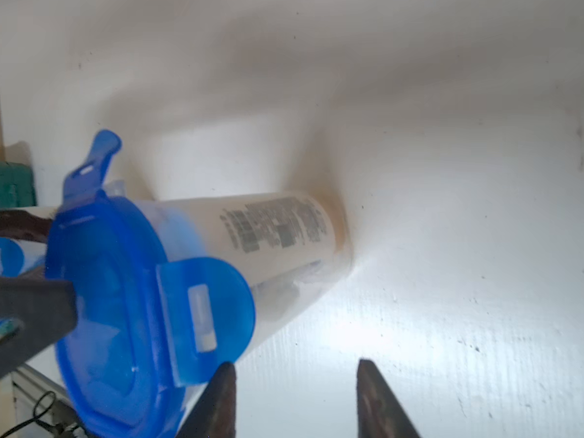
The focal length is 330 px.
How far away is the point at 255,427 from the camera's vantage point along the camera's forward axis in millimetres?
294

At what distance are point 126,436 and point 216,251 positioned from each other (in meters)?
0.067

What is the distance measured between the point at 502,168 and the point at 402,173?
50 mm

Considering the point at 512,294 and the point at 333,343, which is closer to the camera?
the point at 512,294

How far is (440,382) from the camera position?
0.660 ft

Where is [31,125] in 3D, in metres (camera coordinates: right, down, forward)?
(-0.408, -0.137, 0.501)

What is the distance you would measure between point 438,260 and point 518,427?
8.8cm

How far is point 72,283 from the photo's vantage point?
135mm

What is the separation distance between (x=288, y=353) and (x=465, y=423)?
12.2 centimetres

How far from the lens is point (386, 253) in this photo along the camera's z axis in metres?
0.209

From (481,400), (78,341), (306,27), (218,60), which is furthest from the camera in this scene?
(218,60)

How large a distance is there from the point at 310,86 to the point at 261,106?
0.045 m

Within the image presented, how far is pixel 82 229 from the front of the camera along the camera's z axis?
4.96 inches

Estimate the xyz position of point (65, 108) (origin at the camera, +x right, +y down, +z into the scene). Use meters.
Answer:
(-0.305, -0.140, 0.431)

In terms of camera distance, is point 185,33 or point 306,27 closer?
point 306,27

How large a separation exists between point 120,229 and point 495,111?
18.2cm

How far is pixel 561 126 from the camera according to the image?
15.4 cm

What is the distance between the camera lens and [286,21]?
228mm

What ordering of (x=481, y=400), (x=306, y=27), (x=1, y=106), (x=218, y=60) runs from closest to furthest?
(x=481, y=400), (x=306, y=27), (x=218, y=60), (x=1, y=106)

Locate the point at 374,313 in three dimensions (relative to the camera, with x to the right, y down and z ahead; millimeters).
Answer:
(54, 57, 219)

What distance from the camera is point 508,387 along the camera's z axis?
182 mm

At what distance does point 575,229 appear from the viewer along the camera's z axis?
0.157 m
